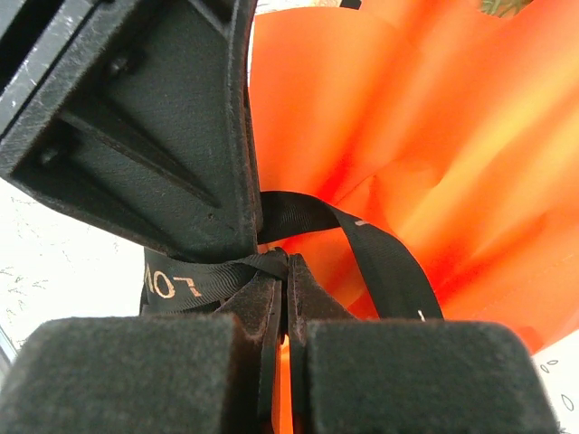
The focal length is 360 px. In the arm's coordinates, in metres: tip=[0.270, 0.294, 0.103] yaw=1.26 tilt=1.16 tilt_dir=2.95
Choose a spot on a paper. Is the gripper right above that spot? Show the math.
Paper: at (557, 361)
Where the gripper would land: (287, 261)
Gap right in the picture ≈ 0.125 m
Gap up in the picture ≈ -0.045 m
Picture right, in the arm's axes = (cos(yaw), sin(yaw)) = (cos(1.26), sin(1.26)) = (0.306, 0.952)
Picture up, in the arm's axes = (-sin(yaw), cos(yaw)) = (-0.952, 0.306)
Move = gap right * picture right + gap up * picture up = 0.125 * (0.306, 0.952) + (-0.045) * (-0.952, 0.306) = (0.081, 0.105) m
New position = tip + move = (0.270, 0.294) + (0.081, 0.105) = (0.351, 0.399) m
Distance to move = sqrt(0.081^2 + 0.105^2) = 0.133 m
Lined up (within 0.02 m)? 0.133 >= 0.02, so no
